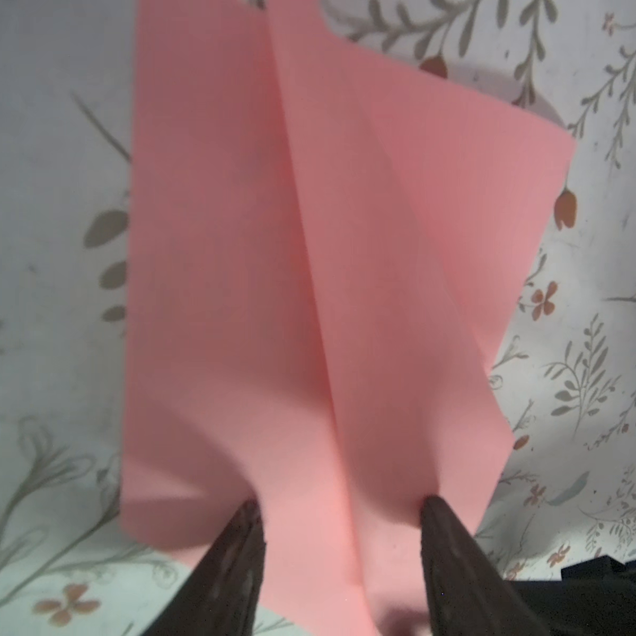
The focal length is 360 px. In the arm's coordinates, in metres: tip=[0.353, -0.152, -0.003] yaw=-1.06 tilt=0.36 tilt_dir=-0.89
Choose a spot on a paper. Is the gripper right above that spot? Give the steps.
Paper: at (306, 350)
Where the gripper would land: (332, 494)
Offset right in the image ≈ -0.005 m
Offset up in the image ≈ 0.045 m
Image right, in the arm's axes = (cos(yaw), sin(yaw)) = (cos(-1.06), sin(-1.06)) = (0.489, -0.872)
Image up, in the arm's axes = (-sin(yaw), cos(yaw)) = (0.872, 0.489)
Move = offset right · image right + offset up · image up = -0.005 · (0.489, -0.872) + 0.045 · (0.872, 0.489) = (0.037, 0.026) m
Goal = tip + move = (0.353, -0.152) + (0.037, 0.026) = (0.390, -0.126) m
Length of the move = √(0.037² + 0.026²) = 0.045 m
Lined up (within 0.02 m)? 0.045 ≥ 0.02, so no
